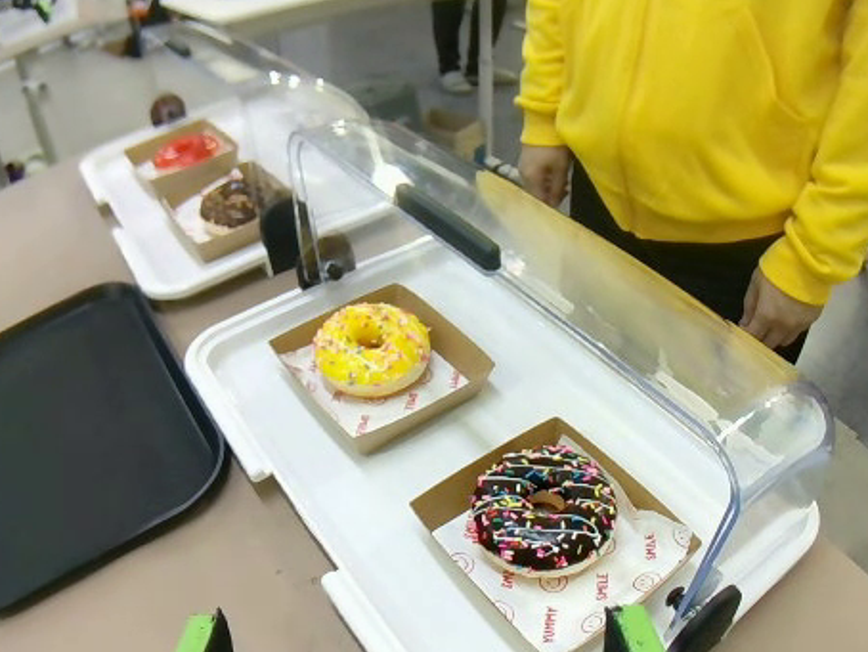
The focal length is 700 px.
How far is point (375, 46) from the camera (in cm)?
255.0
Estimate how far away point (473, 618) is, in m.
0.420
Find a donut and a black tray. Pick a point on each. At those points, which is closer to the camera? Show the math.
Donut: pixel (543, 507), depth ≈ 45.1 cm
Black tray: pixel (71, 438), depth ≈ 55.6 cm
Compare the depths: 45.1 < 55.6
Closer: donut
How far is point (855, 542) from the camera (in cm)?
131.8
